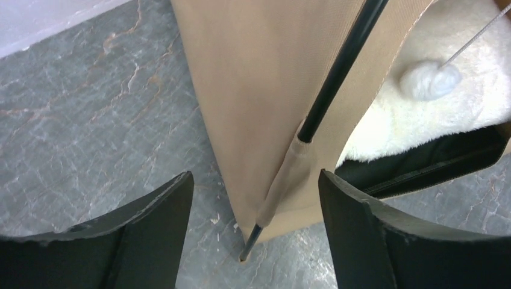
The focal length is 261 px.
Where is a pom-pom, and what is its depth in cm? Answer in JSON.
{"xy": [429, 80], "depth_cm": 22.1}
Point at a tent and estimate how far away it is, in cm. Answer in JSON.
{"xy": [259, 90], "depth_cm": 17.3}
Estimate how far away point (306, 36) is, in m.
0.125
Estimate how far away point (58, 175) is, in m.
0.290
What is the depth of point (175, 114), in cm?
32.5
